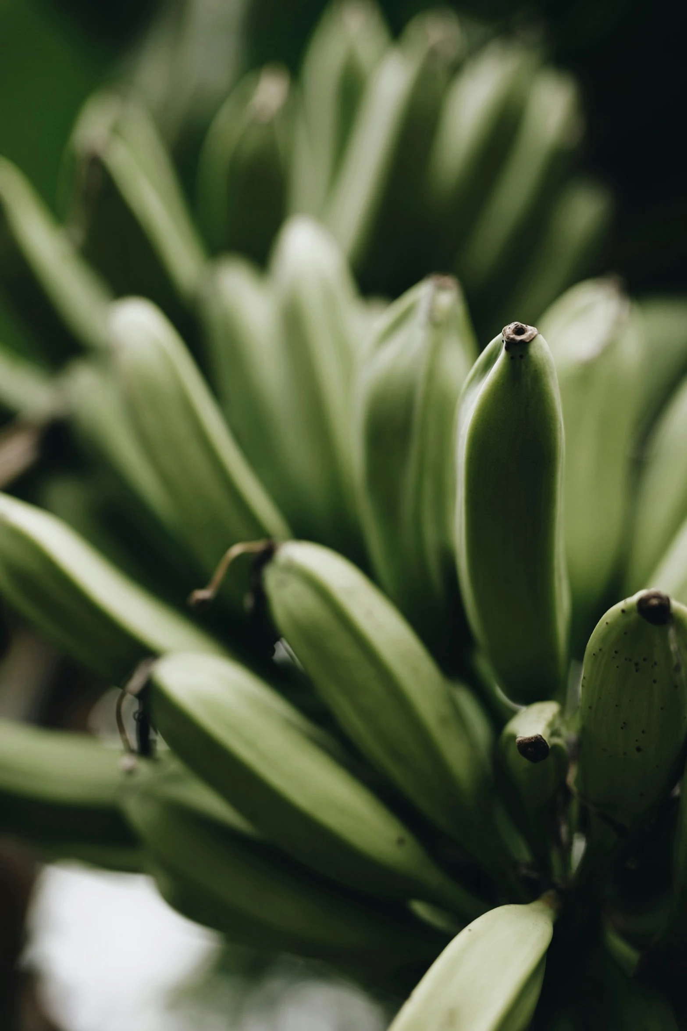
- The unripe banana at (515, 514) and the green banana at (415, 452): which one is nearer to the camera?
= unripe banana
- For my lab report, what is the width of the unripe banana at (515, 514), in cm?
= 3.1
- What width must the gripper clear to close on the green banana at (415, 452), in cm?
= 3.3
